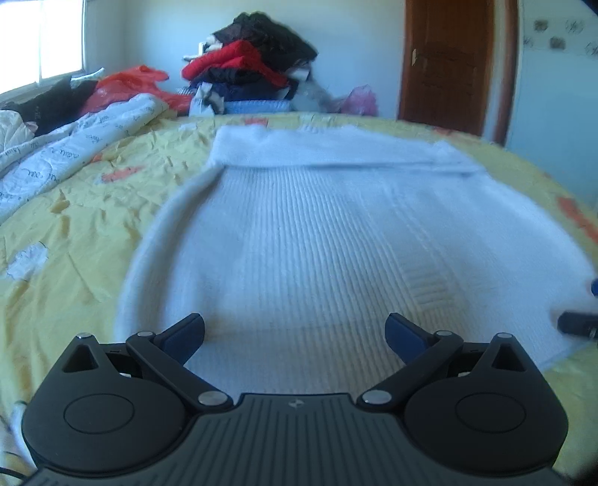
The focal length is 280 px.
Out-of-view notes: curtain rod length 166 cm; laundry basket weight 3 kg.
How much farther from the camera is the rumpled white quilt seen at (x=75, y=150) than the bed seen at (x=75, y=239)? Round it.
16cm

i need the depth for the point at (x=292, y=281)
Round it.
19cm

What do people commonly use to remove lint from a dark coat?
A lint roller

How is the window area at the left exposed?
It is overexposed, so the window looks almost pure white.

What depth does the camera see the orange plastic bag seen at (x=131, y=80) at? Round it.
75cm

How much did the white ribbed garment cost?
I can't tell what the garment cost from the photo.

What's the depth to the brown door seen at (x=452, y=60)? Round it.
172cm

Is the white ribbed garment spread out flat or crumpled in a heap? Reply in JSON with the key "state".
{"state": "spread out flat"}

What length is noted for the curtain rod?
166 cm

